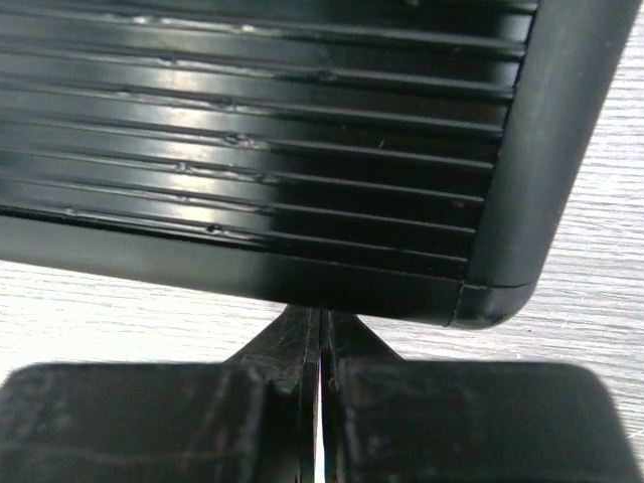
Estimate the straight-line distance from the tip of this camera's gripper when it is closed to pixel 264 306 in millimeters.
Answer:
24

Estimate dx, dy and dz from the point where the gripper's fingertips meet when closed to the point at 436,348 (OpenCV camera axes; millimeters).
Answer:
(42, 21, 7)

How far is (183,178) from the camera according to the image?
0.07 m

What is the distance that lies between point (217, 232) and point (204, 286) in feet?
0.04

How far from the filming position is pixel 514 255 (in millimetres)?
65

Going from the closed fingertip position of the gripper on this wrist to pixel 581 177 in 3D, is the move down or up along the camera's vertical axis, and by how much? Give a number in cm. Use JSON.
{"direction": "up", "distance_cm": 3.5}

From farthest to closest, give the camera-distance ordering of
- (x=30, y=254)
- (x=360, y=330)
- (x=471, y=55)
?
(x=360, y=330)
(x=30, y=254)
(x=471, y=55)

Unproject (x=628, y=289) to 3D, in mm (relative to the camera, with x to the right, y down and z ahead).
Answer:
(96, 15, 133)

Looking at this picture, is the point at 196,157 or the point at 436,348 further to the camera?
the point at 436,348

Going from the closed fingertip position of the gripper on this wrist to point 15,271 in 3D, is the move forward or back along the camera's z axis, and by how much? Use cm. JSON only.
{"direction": "forward", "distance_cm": 2.1}

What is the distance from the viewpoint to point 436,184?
62mm

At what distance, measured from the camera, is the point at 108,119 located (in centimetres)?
6.6

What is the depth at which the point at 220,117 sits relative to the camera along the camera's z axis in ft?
0.21

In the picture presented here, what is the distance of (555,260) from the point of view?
13.2 centimetres

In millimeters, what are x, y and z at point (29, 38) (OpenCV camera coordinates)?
(-42, -29, 62)

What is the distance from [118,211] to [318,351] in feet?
0.15

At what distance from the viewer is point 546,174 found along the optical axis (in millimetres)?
60

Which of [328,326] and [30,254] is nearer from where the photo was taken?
[30,254]

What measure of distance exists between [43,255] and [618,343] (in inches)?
6.54

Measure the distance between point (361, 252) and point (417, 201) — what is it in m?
0.01

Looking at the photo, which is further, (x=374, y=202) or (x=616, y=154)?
(x=616, y=154)

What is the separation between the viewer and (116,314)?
173mm

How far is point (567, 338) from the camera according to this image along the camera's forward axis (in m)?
0.14

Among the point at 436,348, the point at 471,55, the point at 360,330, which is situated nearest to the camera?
the point at 471,55

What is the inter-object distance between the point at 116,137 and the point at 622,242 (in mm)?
135

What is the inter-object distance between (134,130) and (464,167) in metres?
0.05

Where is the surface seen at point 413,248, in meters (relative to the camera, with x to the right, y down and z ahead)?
(0.014, 0.001, 0.067)
